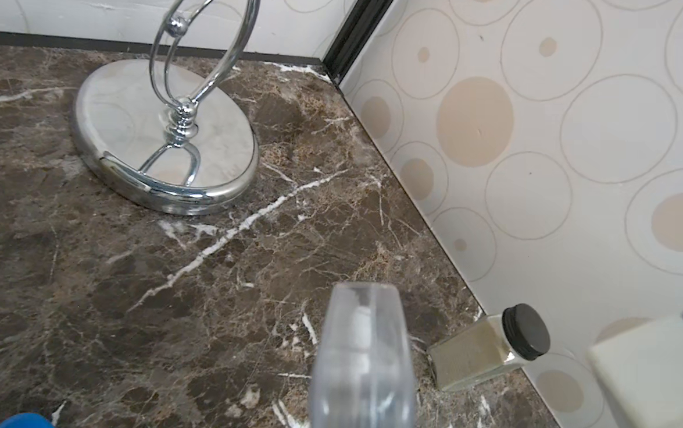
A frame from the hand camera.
**Depth to the point at [522, 37], please. (in mm)**
456 millimeters

**is the point at [580, 147] nearer to camera compared to the point at [255, 205]
Yes or no?**
no

**Which is at a greater distance from the camera, the point at [605, 186] or the point at [91, 179]?**
the point at [605, 186]

**distance from camera to the point at [140, 3]? (in mm)**
402 millimeters

**camera to the point at [220, 226] distance pls
(in mm)**
330 millimeters

**What is the distance between the point at [140, 3] and the point at [605, 186], measured point to point? (in mm)**
511 millimeters

